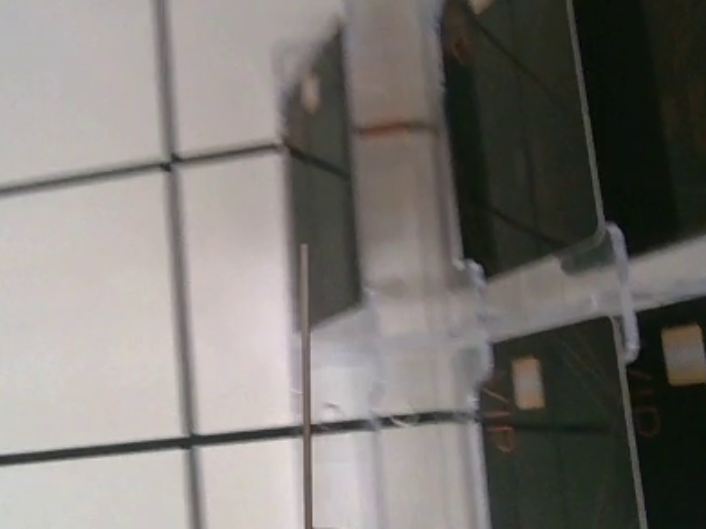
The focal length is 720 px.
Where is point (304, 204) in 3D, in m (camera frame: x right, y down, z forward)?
(-0.017, -0.020, 0.240)

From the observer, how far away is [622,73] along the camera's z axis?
157mm

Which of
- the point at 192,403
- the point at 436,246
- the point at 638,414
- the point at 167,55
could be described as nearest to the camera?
the point at 638,414

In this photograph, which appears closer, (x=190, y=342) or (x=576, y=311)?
(x=576, y=311)

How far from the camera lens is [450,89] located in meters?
0.214

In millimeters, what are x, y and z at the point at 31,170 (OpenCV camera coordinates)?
(-121, -36, 262)

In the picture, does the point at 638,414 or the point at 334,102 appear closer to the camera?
the point at 638,414

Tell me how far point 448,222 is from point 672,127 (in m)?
0.071

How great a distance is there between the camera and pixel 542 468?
16.7 centimetres

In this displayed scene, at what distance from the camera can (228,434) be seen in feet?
0.768

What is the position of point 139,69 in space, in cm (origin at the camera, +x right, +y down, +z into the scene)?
(-8.1, -7.4, 26.8)

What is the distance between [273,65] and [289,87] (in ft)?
0.038

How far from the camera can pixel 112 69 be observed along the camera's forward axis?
0.882 feet

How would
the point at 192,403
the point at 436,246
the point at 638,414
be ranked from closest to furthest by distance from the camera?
the point at 638,414
the point at 436,246
the point at 192,403

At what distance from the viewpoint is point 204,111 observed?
0.857 feet

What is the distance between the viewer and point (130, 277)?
249 mm

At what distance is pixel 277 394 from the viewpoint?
23.6cm

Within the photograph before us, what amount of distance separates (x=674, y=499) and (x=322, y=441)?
0.116 metres

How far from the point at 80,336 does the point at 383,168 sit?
0.399ft

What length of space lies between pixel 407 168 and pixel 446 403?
7.6 centimetres

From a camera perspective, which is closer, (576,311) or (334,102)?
(576,311)

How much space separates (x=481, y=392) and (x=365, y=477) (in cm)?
6.2

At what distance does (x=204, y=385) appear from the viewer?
0.782ft
